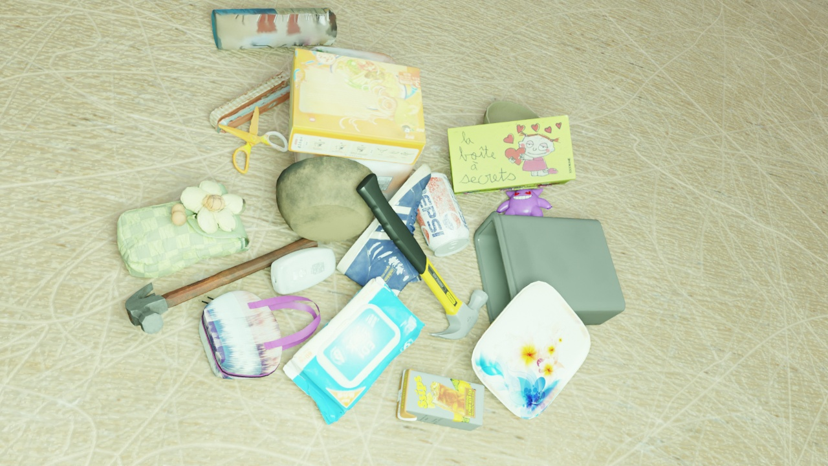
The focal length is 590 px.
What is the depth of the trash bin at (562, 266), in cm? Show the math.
Edges: (479, 268), (614, 268)
Physical size across the line of sight ≈ 24.1 cm
Size in the image = 614 − 479 = 135 px
Depth = focal length × physical size / size in the image = 590 × 24.1 / 135 = 105.3 cm
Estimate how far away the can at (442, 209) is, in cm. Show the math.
Edges: (431, 172), (463, 249)
Physical size across the line of sight ≈ 14.7 cm
Size in the image = √((463 − 431)² + (249 − 172)²) = 83 px
Depth = focal length × physical size / size in the image = 590 × 14.7 / 83 = 104.5 cm
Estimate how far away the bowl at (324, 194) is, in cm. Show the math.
Edges: (278, 207), (369, 207)
Physical size across the line of sight ≈ 14.3 cm
Size in the image = 369 − 278 = 91 px
Depth = focal length × physical size / size in the image = 590 × 14.3 / 91 = 92.7 cm
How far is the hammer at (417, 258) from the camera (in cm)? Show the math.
Edges: (356, 188), (478, 317)
Physical size across the line of sight ≈ 27.5 cm
Size in the image = √((478 − 356)² + (317 − 188)²) = 178 px
Depth = focal length × physical size / size in the image = 590 × 27.5 / 178 = 91.2 cm
